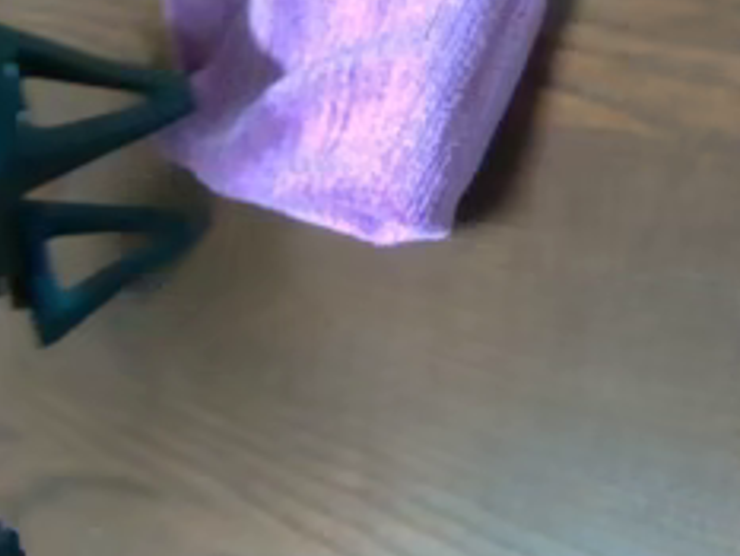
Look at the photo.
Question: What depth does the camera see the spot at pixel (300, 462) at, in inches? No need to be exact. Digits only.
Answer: 16

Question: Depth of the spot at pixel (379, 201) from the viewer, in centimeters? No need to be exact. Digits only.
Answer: 37

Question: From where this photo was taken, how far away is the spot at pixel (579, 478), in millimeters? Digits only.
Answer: 347

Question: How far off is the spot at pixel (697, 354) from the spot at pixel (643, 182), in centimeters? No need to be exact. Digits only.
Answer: 7

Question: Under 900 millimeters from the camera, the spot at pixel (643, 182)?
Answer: yes

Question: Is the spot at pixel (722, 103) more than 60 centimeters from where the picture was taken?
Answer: no

